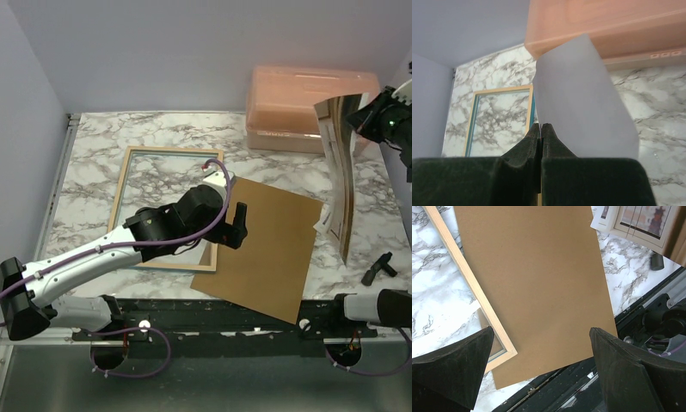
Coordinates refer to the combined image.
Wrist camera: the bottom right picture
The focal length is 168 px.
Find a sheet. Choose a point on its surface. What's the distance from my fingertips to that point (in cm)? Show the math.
Where the fingertips would meet: at (543, 332), depth ~ 14.9 cm
Sheet: at (531, 282), depth ~ 35.7 cm
Ahead = object depth - fingertip depth = 35.7 - 14.9 = 20.8 cm
Right of the fingertips ~ -3.3 cm
Down from the fingertips ~ -7.8 cm
Distance = sqrt(ahead**2 + right**2 + down**2) = sqrt(20.8**2 + (-3.3)**2 + (-7.8)**2) = 22.5 cm
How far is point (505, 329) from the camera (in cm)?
33.8
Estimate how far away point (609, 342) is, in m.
0.105
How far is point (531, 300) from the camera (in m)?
0.356
